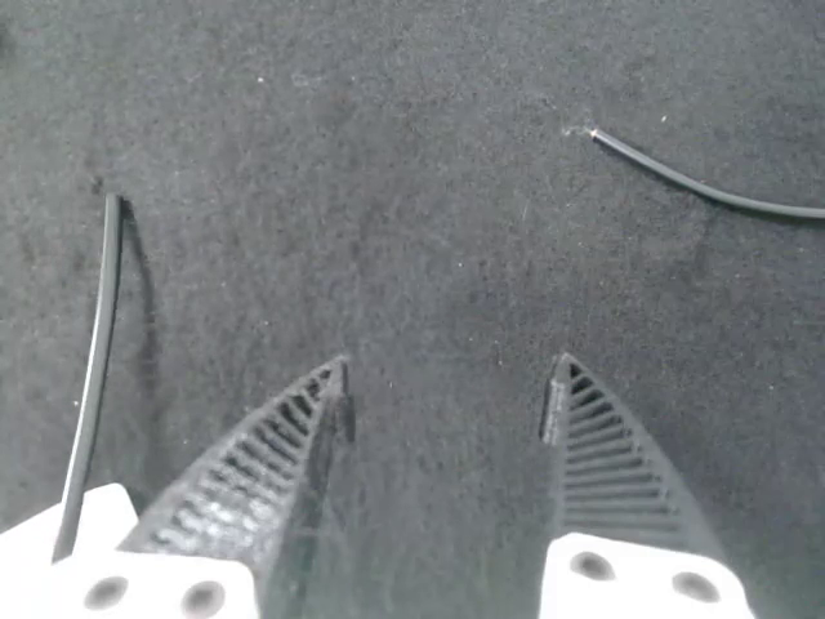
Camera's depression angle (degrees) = 77
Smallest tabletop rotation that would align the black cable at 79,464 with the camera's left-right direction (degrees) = 87
